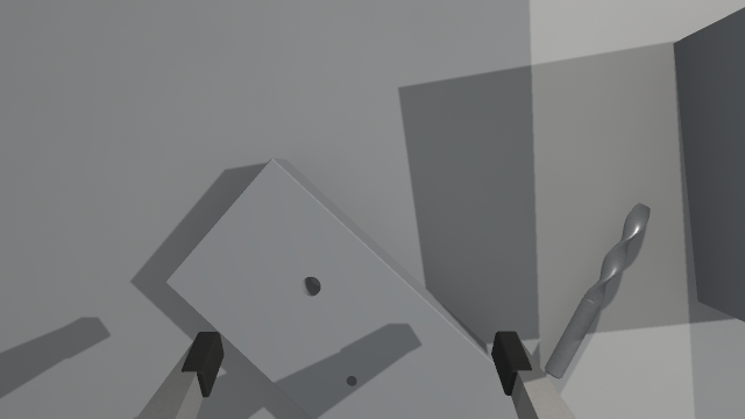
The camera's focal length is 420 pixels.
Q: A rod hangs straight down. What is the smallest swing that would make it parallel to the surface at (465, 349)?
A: roughly 90°
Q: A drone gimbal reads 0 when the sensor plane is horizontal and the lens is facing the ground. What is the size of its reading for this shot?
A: roughly 7°
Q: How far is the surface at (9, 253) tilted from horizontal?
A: roughly 0°
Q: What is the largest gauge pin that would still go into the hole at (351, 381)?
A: roughly 0.5 cm
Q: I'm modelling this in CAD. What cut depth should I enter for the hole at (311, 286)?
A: roughly 1.7 cm
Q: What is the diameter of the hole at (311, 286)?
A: roughly 0.8 cm
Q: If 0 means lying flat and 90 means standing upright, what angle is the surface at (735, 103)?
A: roughly 90°
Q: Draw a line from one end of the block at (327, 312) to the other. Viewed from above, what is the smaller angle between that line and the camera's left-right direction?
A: roughly 42°
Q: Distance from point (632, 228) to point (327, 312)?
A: roughly 13.3 cm
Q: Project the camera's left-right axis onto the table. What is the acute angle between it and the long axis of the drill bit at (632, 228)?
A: roughly 65°
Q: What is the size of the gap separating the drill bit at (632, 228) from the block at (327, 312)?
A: roughly 2.4 cm
